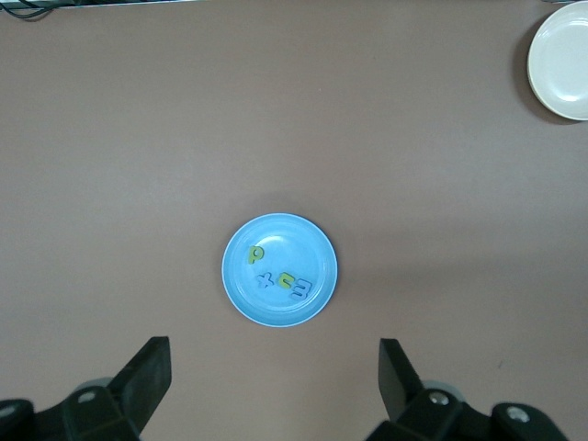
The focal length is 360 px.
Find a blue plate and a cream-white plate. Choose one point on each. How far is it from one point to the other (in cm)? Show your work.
Blue plate: at (313, 244), depth ~ 63.1 cm
Cream-white plate: at (559, 60), depth ~ 61.6 cm
Difference across the image ~ 53.6 cm
Depth difference = 63.1 - 61.6 = 1.5 cm
Distance = sqrt(difference across the image**2 + depth difference**2) = sqrt(53.6**2 + 1.5**2) = 53.6 cm
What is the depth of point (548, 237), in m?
0.644
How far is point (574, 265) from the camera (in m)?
0.647
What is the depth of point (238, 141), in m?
0.629
